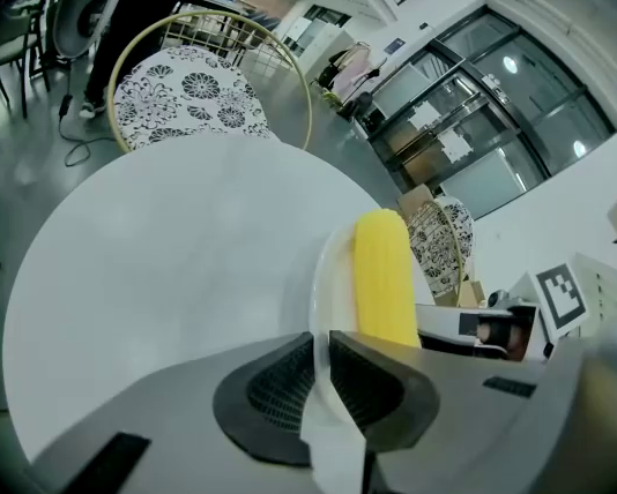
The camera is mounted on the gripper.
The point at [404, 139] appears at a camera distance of 2.89 m.
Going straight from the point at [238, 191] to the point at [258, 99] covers 0.53 m.
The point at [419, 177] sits 2.87 m from the camera.
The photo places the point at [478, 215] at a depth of 2.25 m.
